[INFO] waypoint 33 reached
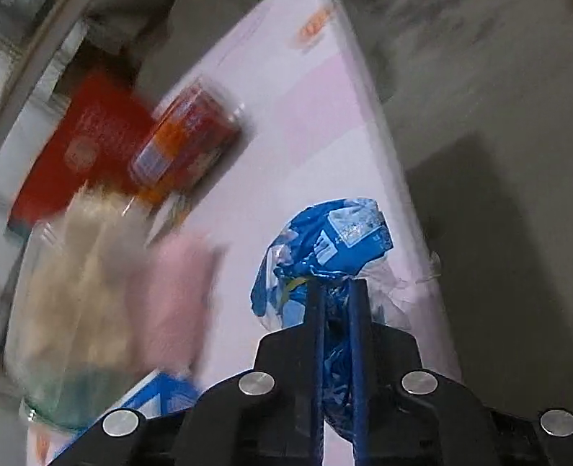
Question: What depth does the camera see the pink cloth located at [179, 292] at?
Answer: 11.8 inches

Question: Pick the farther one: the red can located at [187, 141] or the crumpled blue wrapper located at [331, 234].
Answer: the red can

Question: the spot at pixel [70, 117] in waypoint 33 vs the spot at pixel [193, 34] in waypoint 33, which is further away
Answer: the spot at pixel [193, 34] in waypoint 33

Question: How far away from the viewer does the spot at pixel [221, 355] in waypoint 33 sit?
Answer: 11.2 inches

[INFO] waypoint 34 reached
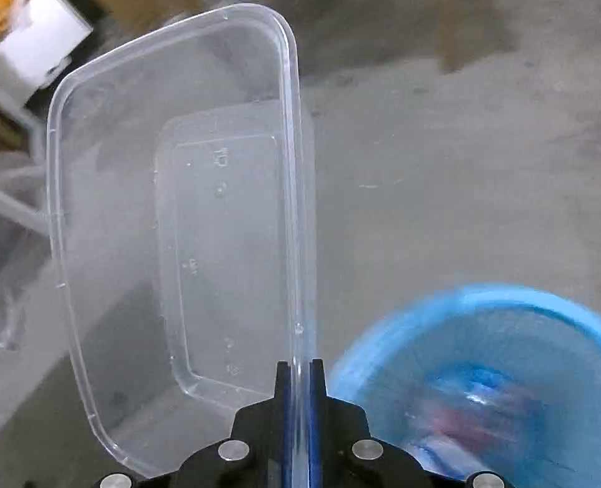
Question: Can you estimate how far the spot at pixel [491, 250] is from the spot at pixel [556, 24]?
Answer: 19.3 inches

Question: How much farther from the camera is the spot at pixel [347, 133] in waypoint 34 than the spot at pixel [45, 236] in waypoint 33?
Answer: 10.2 inches

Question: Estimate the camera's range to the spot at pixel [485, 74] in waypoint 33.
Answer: 32.6 inches

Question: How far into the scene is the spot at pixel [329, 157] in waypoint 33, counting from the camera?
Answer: 11.7 inches

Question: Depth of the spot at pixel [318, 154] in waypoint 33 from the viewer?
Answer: 12.1 inches

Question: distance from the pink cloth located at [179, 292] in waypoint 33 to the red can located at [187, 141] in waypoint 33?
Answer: 5.5 inches

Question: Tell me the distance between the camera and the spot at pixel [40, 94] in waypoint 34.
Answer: 43.7 inches

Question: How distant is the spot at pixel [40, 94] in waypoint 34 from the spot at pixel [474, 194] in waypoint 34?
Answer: 56.3 inches

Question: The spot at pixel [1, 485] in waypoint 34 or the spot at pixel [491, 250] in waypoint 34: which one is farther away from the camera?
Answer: the spot at pixel [1, 485] in waypoint 34

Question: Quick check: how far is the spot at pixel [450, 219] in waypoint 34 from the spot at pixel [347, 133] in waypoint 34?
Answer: 7.9 inches

